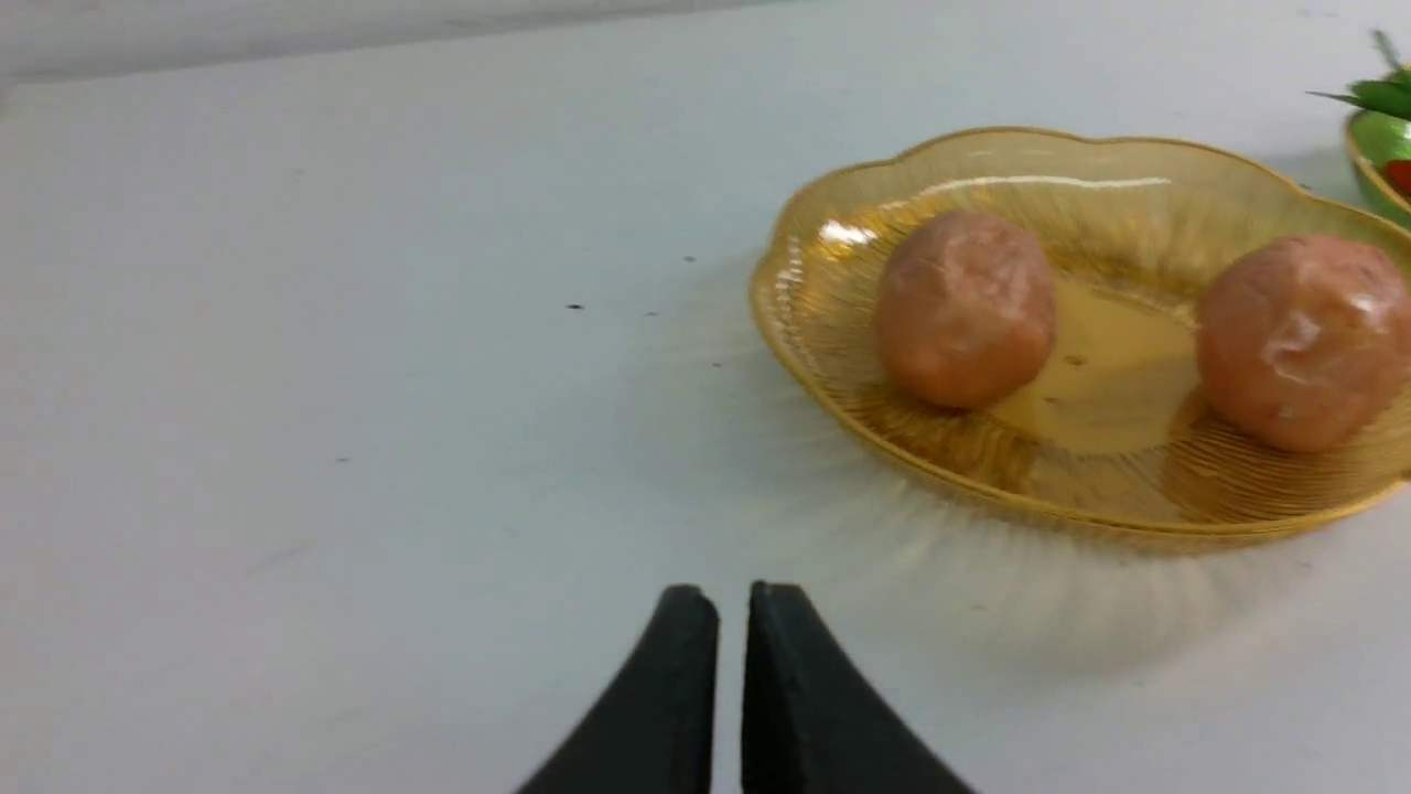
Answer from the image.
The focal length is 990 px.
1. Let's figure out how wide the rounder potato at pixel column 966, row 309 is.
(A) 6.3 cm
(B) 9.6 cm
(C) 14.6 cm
A
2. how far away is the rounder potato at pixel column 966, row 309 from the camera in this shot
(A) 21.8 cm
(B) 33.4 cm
B
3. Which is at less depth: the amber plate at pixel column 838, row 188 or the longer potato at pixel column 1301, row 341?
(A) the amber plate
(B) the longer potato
B
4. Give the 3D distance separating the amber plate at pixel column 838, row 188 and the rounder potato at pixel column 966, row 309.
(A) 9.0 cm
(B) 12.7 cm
B
